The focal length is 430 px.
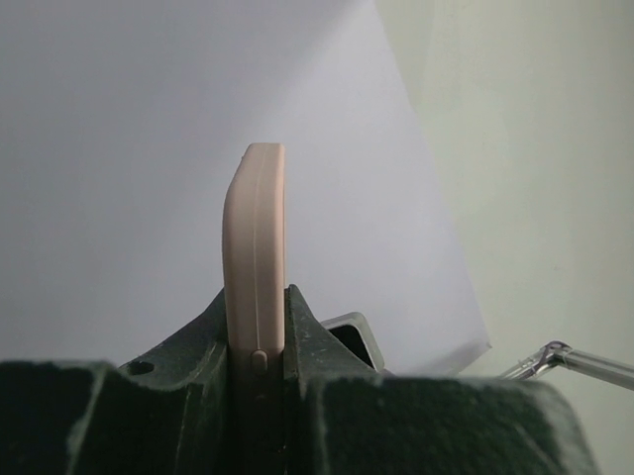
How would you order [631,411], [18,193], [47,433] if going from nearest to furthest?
[47,433], [18,193], [631,411]

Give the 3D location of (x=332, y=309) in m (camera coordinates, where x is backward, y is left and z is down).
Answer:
(-0.822, -0.027, 0.137)

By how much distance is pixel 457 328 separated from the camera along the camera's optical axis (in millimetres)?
942

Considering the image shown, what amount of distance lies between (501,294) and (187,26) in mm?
873

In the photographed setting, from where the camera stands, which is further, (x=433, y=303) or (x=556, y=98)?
(x=556, y=98)

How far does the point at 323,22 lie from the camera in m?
0.80

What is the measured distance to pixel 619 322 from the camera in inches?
45.38

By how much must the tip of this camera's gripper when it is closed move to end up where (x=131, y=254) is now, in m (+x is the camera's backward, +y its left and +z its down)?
(-0.541, 0.292, 0.011)

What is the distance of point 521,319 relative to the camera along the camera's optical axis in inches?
41.22

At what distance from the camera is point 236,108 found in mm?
748

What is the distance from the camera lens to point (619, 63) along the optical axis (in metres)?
1.12

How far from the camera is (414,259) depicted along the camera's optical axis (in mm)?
888

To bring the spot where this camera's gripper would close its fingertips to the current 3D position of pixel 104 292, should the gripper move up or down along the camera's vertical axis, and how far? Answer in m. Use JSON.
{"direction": "down", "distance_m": 0.072}

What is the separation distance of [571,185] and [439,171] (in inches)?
14.84

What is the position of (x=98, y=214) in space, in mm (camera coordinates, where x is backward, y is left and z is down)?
(-675, 359, -38)

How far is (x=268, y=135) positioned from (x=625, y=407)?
1115 millimetres

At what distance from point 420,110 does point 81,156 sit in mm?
676

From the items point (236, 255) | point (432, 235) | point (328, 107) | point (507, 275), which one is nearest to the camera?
point (236, 255)

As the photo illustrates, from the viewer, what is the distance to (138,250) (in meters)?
0.69

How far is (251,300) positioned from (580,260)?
3.980 ft

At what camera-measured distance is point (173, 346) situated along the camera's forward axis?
0.09 meters

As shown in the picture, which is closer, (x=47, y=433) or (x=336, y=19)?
(x=47, y=433)

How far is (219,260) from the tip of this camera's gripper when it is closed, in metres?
0.61

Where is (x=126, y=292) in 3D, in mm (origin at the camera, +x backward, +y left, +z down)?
(-686, 318, 92)

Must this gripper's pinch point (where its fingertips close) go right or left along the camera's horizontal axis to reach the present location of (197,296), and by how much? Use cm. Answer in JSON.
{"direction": "left", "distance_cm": 18.8}

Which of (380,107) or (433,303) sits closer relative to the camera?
(380,107)

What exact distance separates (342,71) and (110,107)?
1.384 feet
